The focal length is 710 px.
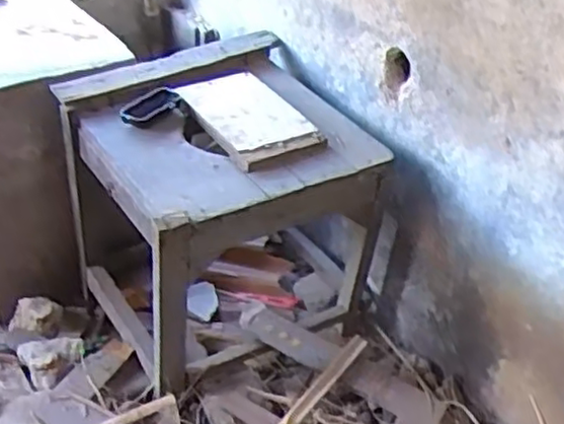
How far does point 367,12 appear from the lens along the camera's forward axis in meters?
1.20

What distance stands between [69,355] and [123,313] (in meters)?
0.15

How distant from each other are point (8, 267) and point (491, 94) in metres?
0.94

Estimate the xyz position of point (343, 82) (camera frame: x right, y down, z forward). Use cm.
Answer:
(11.1, -23.2, 128.1)

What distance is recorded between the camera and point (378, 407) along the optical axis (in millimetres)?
1223

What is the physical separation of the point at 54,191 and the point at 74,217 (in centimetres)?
6.2

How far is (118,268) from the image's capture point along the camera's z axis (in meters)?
1.37

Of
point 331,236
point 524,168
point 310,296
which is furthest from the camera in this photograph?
point 310,296

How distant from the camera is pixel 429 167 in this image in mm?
1178

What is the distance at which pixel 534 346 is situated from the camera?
44.03 inches

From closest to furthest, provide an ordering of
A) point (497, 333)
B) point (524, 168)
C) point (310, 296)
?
point (524, 168)
point (497, 333)
point (310, 296)

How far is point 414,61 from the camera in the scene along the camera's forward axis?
42.97 inches

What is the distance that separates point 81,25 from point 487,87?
0.84 metres

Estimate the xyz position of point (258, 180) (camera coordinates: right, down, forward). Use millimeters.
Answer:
(-36, -49, 1092)

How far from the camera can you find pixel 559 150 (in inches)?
37.89

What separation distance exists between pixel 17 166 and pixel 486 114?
814mm

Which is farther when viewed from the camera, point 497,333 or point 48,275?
point 48,275

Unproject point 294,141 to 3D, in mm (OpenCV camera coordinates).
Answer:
(20, -114, 1157)

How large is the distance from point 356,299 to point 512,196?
0.42 metres

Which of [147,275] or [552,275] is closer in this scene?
[552,275]

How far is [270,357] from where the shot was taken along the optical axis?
130.7 cm

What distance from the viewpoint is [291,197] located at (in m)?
1.05
